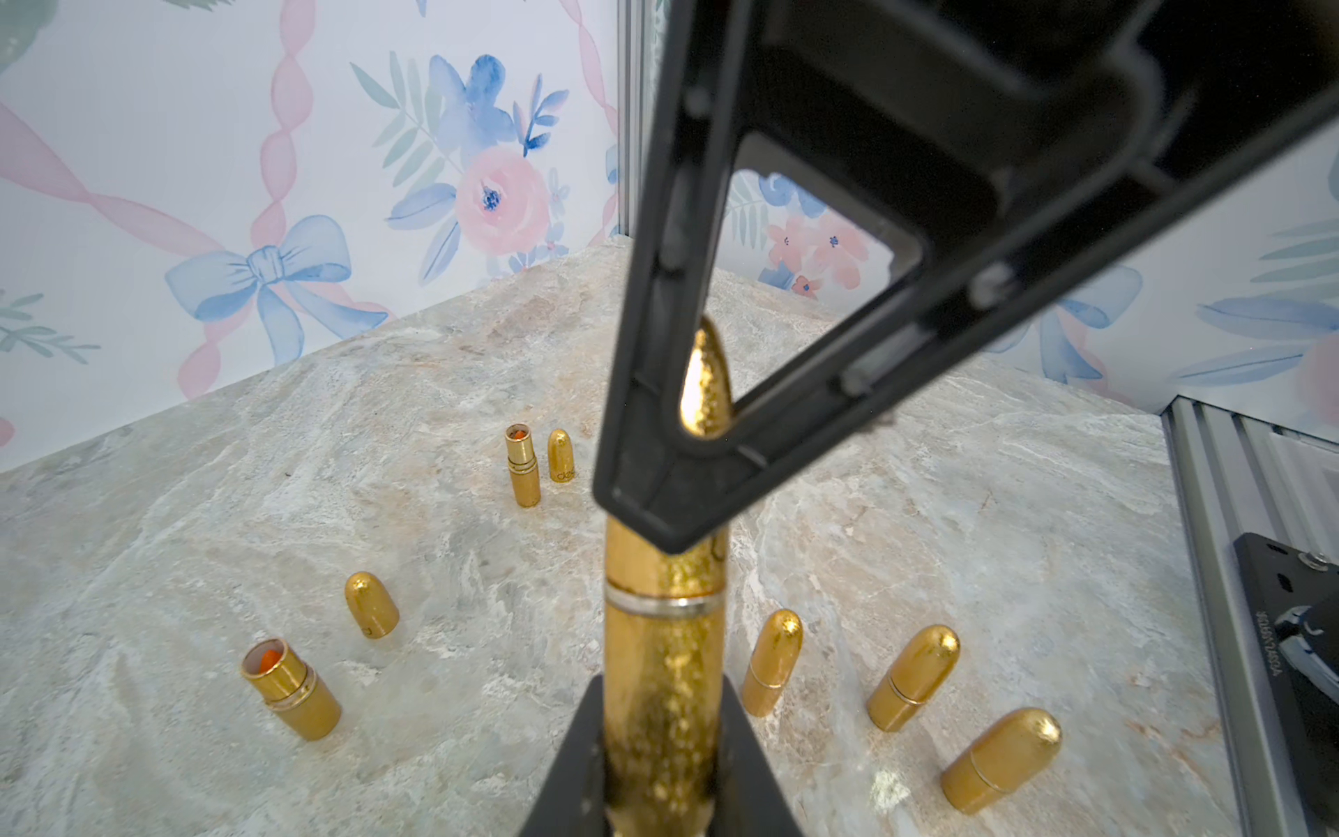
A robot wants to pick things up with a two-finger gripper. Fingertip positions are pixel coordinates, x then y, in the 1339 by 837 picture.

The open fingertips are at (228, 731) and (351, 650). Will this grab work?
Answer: Yes

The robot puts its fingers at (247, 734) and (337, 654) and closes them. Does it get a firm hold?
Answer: Yes

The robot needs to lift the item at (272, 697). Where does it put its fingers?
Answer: [[245, 739], [340, 654]]

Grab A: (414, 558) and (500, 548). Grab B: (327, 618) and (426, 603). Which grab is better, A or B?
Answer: B

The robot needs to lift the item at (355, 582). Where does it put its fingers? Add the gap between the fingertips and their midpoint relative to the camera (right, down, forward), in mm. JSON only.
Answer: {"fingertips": [[340, 618], [411, 614]], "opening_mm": 38, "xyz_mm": [-160, 102, 264]}

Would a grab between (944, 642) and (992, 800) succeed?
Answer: No

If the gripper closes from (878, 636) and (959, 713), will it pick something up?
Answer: Yes

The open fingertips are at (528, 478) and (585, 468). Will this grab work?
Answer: No

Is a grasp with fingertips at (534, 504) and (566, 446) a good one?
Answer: No

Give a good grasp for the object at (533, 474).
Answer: [[496, 474], [553, 462]]

